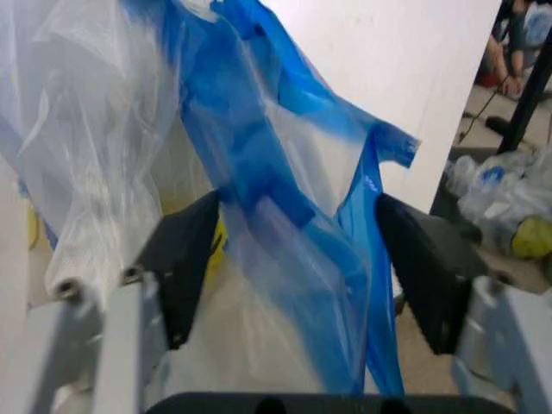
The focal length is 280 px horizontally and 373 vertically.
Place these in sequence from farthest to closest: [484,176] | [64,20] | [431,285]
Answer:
[484,176], [64,20], [431,285]

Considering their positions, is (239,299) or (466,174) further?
(466,174)

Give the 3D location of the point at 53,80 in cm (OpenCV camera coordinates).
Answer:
(-15.0, -6.5, 18.9)

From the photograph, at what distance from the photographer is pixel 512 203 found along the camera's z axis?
783mm

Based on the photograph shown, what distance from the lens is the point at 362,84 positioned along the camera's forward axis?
13.54 inches

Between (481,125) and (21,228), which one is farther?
(481,125)

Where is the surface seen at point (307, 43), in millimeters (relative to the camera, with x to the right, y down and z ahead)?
(34, -126, 284)

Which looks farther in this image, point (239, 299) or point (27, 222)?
point (239, 299)

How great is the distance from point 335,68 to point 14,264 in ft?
1.087

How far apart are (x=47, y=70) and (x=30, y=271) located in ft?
0.422

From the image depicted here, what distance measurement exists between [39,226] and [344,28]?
0.315 metres

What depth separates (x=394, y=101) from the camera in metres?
0.386

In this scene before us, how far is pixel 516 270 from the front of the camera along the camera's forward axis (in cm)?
80.0

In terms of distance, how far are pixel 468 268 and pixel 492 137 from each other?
171.4 cm

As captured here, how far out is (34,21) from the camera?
0.589 feet

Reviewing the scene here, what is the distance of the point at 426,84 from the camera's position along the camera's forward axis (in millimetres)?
407

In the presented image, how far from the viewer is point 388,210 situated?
5.06 inches

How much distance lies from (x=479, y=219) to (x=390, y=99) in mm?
627

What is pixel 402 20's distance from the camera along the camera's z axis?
0.337 m

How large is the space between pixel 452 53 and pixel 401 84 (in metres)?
0.105

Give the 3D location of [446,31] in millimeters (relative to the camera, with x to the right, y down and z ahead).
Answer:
(239, -184, 385)

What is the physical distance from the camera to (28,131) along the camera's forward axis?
19.1 cm

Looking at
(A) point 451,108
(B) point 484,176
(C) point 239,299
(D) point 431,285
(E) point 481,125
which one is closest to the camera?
(D) point 431,285
